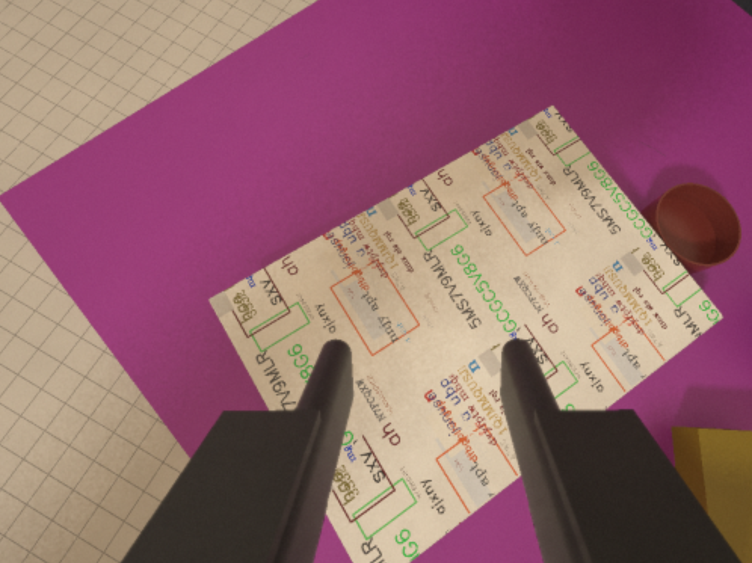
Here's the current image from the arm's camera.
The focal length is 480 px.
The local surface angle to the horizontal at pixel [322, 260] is 0 deg.
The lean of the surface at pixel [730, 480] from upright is 90 deg.
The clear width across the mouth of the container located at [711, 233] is 0.044 m.
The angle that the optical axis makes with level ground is 77 deg.
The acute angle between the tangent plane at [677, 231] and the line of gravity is 90 deg.
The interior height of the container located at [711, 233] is 0.018 m.
